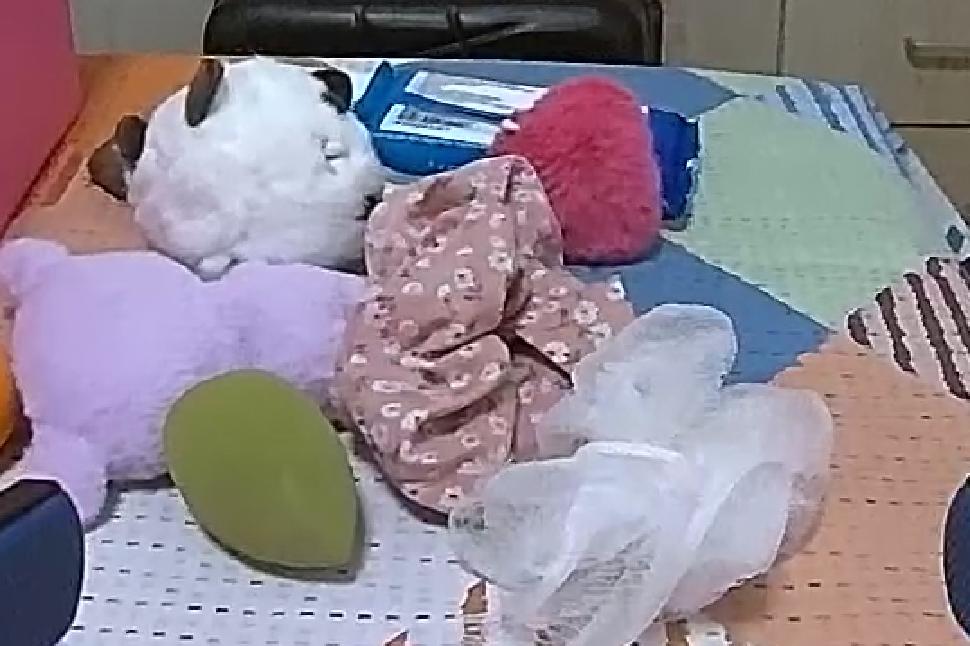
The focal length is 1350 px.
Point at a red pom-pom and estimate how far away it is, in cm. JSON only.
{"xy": [591, 170], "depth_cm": 42.2}
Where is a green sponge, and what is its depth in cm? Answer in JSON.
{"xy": [267, 475], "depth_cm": 31.0}
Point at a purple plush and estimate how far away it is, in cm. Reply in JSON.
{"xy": [155, 337], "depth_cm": 34.5}
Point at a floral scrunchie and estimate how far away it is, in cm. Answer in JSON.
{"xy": [470, 355], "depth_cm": 33.5}
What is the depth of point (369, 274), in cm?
38.1
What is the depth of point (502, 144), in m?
0.43
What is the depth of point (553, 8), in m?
1.04
